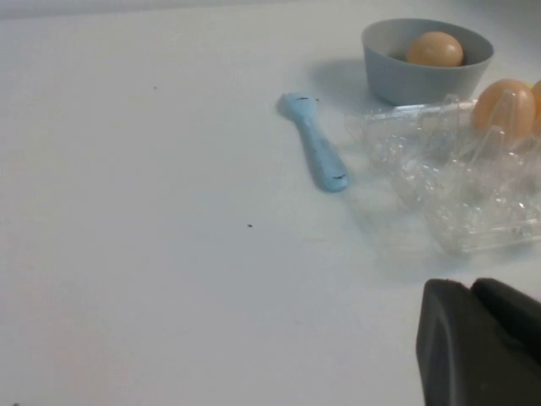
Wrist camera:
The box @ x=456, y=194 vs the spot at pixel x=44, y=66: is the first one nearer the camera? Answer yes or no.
yes
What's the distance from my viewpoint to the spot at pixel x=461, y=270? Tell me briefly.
Looks like 32.7 centimetres.
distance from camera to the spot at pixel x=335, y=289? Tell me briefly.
It's roughly 31.5 centimetres from the lens.
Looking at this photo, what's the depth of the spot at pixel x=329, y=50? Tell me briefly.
Estimated at 61.5 centimetres.
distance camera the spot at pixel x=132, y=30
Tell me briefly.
I'd estimate 66.1 centimetres.
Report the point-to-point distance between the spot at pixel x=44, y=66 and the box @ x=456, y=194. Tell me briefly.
45.6 centimetres or so.
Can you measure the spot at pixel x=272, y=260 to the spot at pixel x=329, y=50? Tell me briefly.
36.5 centimetres or so.
